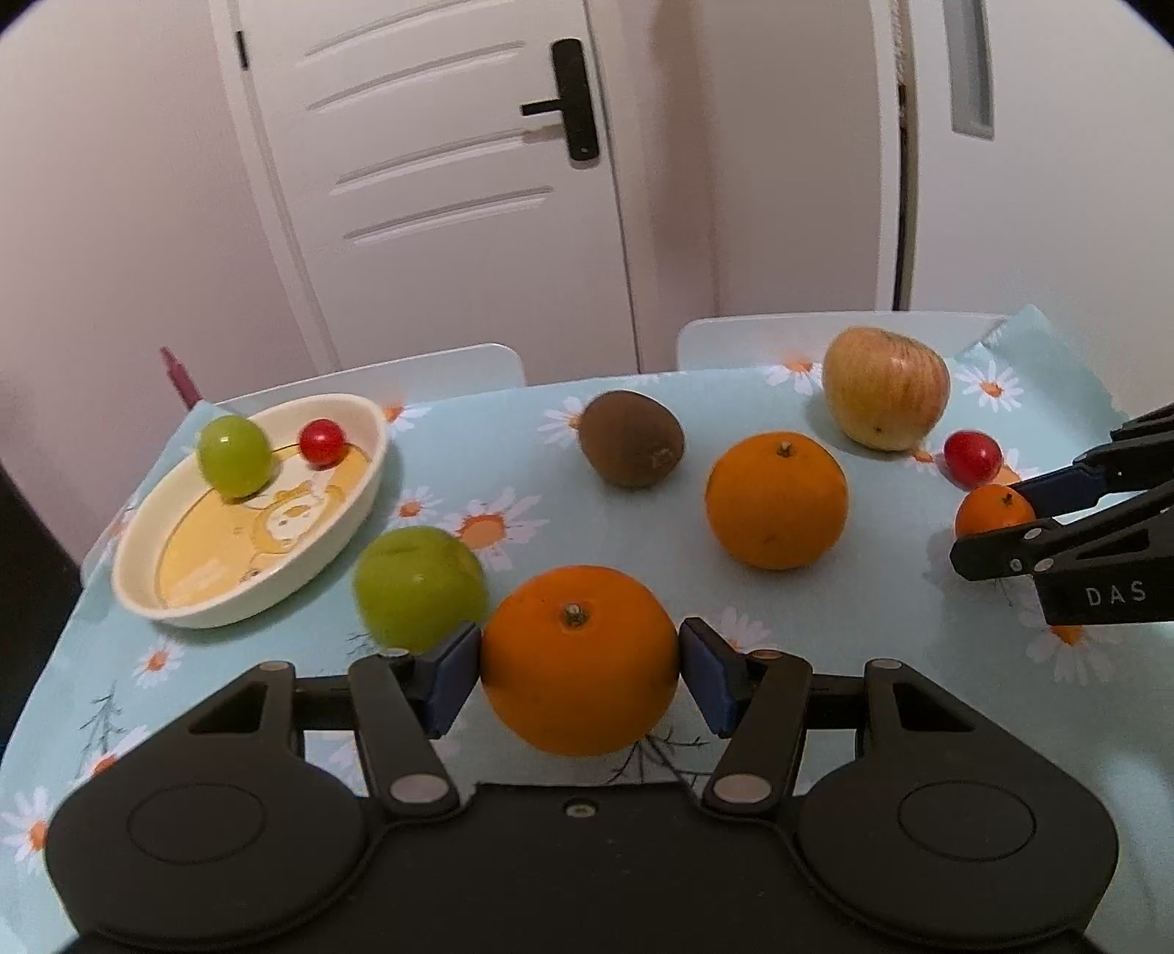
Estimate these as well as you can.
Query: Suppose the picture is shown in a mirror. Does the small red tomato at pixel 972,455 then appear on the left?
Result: Yes.
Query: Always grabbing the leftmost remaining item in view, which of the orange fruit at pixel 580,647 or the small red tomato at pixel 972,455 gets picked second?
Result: The small red tomato.
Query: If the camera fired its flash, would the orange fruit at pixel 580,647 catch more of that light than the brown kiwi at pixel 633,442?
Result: Yes.
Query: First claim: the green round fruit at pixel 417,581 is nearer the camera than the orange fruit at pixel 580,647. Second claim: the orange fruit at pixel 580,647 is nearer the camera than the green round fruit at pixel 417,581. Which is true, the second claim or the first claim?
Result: The second claim.
